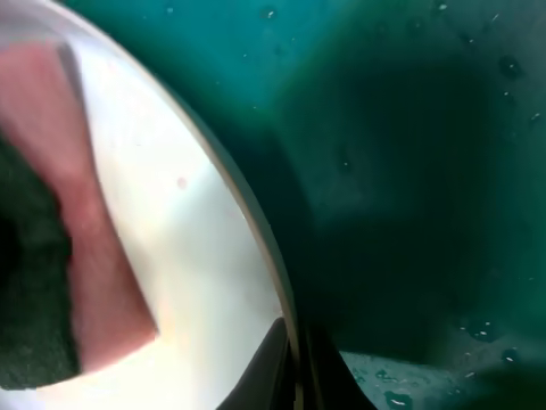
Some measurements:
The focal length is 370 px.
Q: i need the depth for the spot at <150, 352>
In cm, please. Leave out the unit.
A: 12.1
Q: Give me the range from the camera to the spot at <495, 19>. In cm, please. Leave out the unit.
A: 6.7
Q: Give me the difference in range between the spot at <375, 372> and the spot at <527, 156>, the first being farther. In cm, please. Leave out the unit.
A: 2.5
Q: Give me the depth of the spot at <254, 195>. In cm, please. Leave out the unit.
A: 9.5
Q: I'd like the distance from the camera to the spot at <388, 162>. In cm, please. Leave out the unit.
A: 8.1
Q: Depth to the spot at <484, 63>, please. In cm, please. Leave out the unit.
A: 6.9
